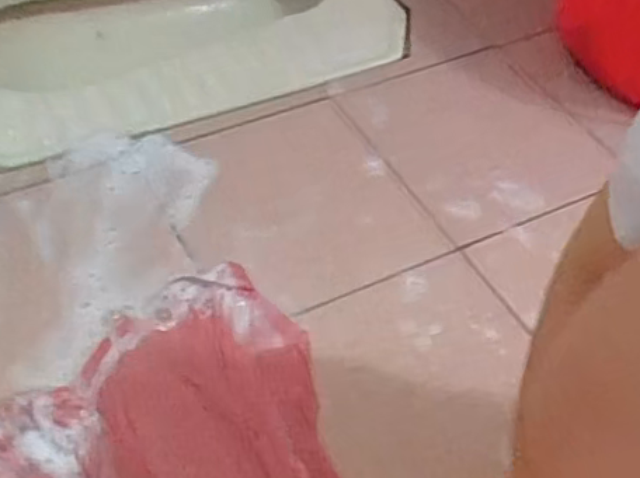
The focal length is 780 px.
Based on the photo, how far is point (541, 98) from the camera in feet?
2.52

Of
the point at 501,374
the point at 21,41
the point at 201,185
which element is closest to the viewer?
the point at 501,374

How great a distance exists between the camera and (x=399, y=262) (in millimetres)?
623

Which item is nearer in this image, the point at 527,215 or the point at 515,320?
the point at 515,320

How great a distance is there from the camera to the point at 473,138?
722mm

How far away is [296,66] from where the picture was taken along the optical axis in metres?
0.77

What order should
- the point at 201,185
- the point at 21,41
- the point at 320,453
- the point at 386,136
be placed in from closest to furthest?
the point at 320,453 < the point at 201,185 < the point at 386,136 < the point at 21,41

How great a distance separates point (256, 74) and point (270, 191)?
0.14 metres

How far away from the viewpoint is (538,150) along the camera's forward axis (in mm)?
716

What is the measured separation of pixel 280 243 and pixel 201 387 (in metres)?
0.14

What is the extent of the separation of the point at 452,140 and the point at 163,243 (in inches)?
11.12

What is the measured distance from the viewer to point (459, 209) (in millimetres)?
667

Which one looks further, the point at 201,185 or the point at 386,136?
the point at 386,136

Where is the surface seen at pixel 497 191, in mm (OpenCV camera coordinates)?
(150, -40, 682)

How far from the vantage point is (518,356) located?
22.68 inches

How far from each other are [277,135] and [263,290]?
0.17m

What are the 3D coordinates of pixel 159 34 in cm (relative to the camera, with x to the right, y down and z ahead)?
(-18.1, -23.0, 87.0)

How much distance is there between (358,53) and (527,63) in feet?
0.55

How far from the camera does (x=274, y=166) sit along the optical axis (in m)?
0.68

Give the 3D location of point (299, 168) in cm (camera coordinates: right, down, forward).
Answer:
(-1.8, -6.0, 67.3)

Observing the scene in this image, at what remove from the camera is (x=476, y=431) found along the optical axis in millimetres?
530

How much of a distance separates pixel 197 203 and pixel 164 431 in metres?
0.20
